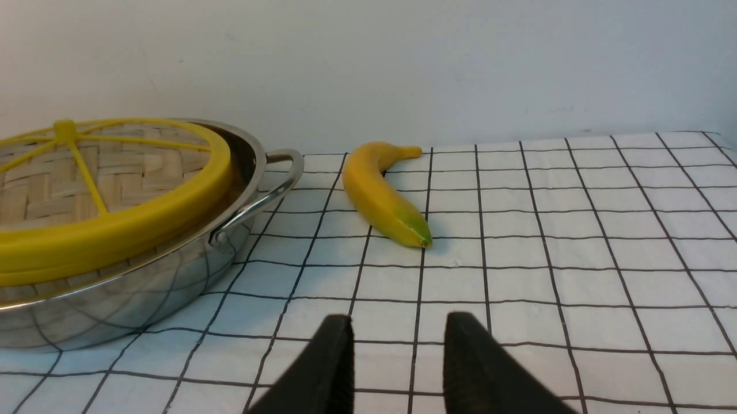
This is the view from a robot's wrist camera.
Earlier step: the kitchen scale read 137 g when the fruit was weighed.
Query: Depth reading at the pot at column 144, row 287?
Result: The depth is 320 millimetres.
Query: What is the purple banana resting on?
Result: The banana is yellow, not purple, and it rests on a white surface with a dark grid.
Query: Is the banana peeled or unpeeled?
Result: Unpeeled
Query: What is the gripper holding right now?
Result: Nothing
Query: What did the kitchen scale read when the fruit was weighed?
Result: 137 g
